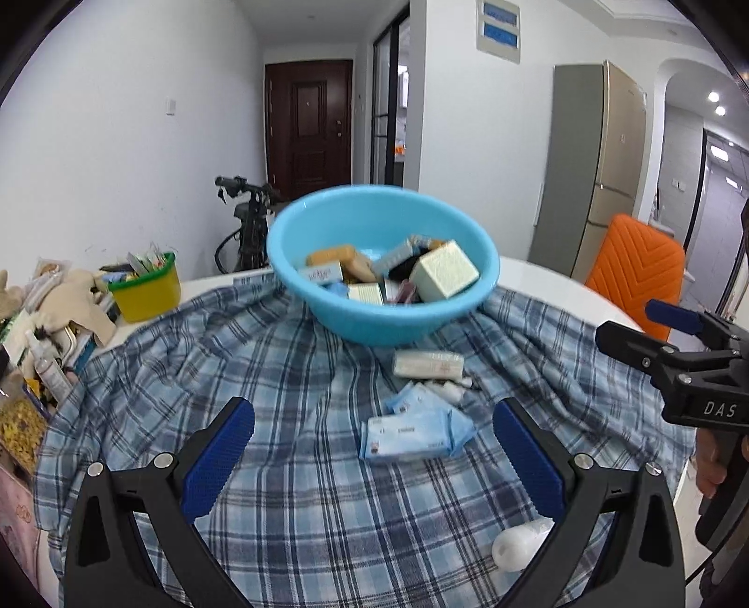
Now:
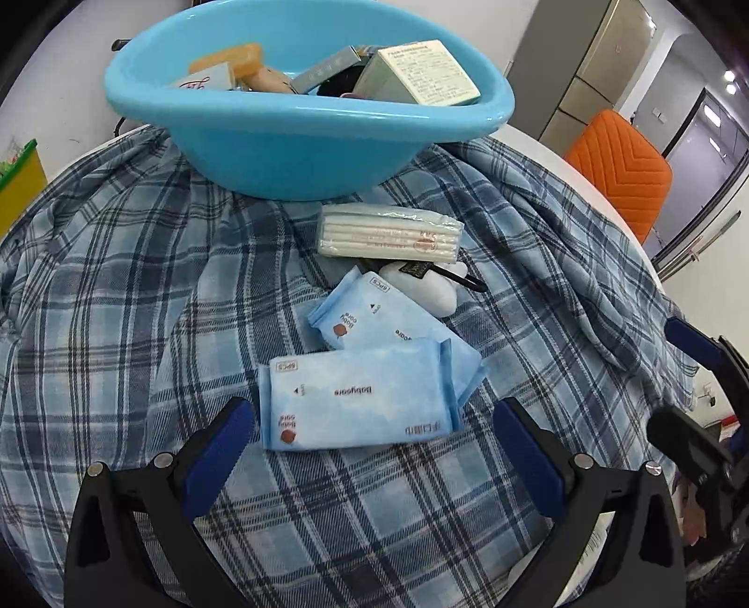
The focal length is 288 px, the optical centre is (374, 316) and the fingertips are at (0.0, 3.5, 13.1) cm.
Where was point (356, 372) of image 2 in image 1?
[408, 423]
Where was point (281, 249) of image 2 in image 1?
[373, 372]
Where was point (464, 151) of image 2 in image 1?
[482, 306]
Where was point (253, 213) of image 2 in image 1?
[357, 353]
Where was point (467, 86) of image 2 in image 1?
[470, 272]
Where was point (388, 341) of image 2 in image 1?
[423, 411]
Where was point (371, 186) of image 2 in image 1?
[423, 337]
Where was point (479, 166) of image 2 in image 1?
[492, 315]
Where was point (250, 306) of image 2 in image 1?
[356, 398]
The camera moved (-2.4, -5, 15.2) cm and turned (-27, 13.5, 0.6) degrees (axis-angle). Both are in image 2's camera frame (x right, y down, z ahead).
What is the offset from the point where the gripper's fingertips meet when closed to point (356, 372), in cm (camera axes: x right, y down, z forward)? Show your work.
Match in image 1: (408, 423)
Lens distortion: too large to triangulate
Depth ≈ 11.3 cm
Right of the camera = (x - centre x) × depth / focal length = (356 - 374) × 11.3 / 288 = -0.7 cm
Down from the camera = (y - centre y) × depth / focal length = (372 - 316) × 11.3 / 288 = 2.2 cm
Offset = (right, down, depth) - fingertips = (-0.7, 2.2, 11.3) - (0.0, 3.5, 13.1) = (-0.7, -1.3, -1.8) cm
Between the fingers? maybe
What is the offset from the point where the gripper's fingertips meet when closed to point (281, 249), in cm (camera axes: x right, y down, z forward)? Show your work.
Match in image 1: (373, 372)
Lens distortion: too large to triangulate
Depth ≈ 16.4 cm
Right of the camera ≈ -5.6 cm
Down from the camera ≈ -4.0 cm
Offset = (right, down, depth) - fingertips = (-5.6, -4.0, 16.4) - (0.0, 3.5, 13.1) = (-5.6, -7.5, 3.3) cm
Between the fingers? no
